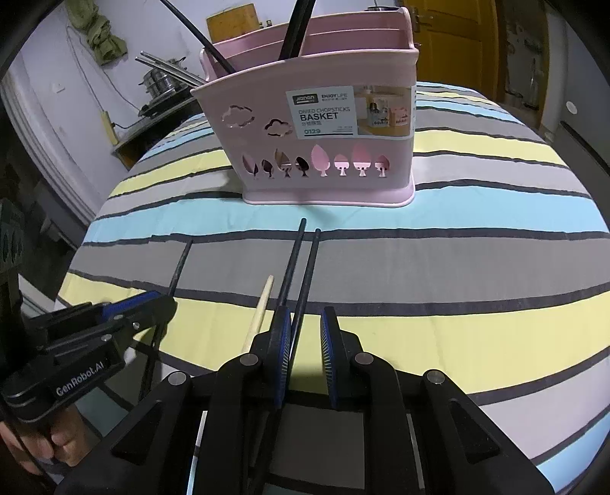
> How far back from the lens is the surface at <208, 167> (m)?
That's 0.255 m.
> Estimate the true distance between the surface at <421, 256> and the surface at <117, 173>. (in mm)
Just about 1519 mm.
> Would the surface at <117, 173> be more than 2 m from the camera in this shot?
nope
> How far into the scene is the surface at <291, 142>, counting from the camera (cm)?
Approximately 14.2 cm.
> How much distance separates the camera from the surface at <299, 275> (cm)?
The depth is 14.4 cm.
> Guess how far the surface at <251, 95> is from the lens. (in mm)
The camera is 115 mm from the surface at <251, 95>.
